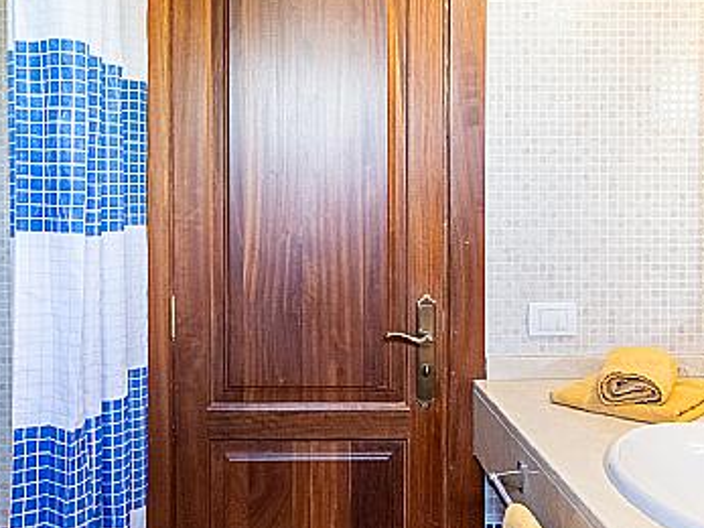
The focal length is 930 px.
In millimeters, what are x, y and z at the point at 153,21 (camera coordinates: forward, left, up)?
(2296, 504, 614)

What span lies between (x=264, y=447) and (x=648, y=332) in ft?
3.37

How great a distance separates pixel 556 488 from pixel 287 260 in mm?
990

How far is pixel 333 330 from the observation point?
2.41m

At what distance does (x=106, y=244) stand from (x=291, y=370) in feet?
2.32

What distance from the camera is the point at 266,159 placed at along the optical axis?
2364 millimetres

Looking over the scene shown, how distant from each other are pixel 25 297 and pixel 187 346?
766 mm

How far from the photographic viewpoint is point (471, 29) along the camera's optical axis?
7.71 ft

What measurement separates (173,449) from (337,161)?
2.78 ft

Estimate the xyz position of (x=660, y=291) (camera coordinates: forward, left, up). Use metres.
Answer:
(2.43, -0.79, -0.07)

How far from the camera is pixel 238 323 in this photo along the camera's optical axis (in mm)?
2401

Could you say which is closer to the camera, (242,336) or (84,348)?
(84,348)

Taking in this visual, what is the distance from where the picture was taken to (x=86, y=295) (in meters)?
1.77

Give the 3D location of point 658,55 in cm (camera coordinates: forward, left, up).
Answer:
(238, -78, 53)

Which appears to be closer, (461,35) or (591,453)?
(591,453)

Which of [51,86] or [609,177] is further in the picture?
[609,177]

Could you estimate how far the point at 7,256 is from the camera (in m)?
2.34

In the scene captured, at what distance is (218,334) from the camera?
2397 mm

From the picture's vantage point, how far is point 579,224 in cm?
240

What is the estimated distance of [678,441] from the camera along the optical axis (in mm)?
1757

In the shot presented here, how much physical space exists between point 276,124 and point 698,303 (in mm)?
1177
